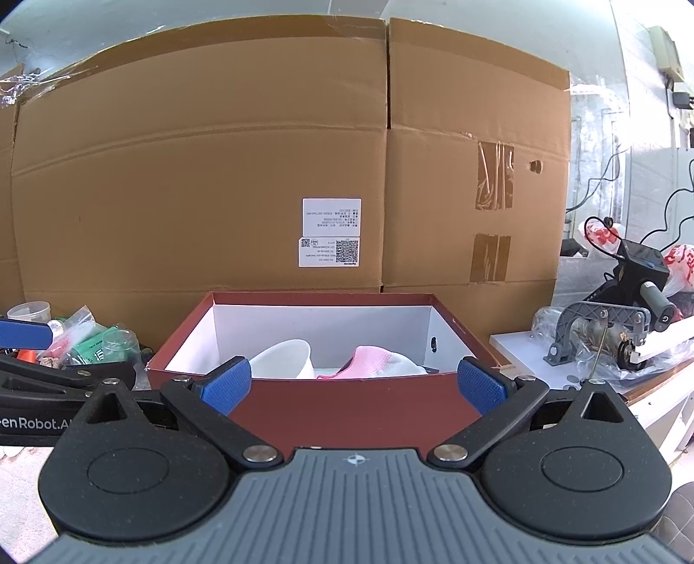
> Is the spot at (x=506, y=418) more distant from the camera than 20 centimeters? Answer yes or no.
No
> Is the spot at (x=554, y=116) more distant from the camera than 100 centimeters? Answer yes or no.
No
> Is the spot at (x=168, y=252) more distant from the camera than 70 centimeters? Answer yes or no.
No
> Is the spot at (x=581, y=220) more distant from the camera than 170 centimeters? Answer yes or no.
No
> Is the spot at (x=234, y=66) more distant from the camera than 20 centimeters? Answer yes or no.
Yes
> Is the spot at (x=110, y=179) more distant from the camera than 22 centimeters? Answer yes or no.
Yes
